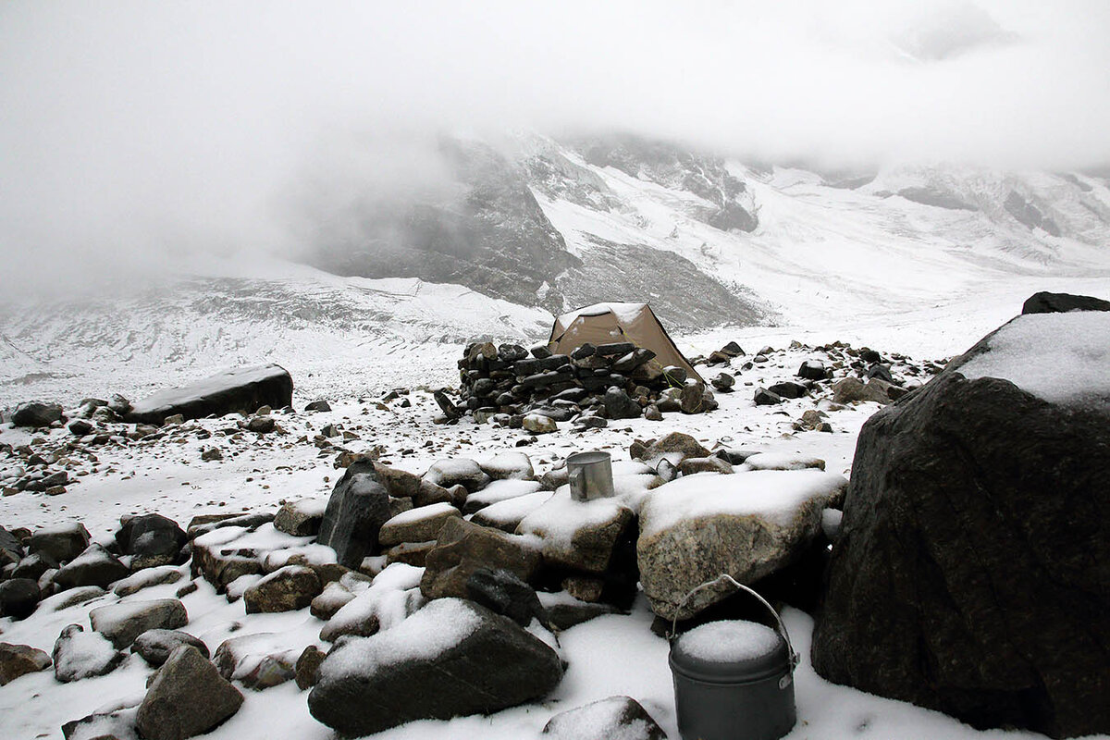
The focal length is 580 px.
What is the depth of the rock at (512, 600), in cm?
269.3
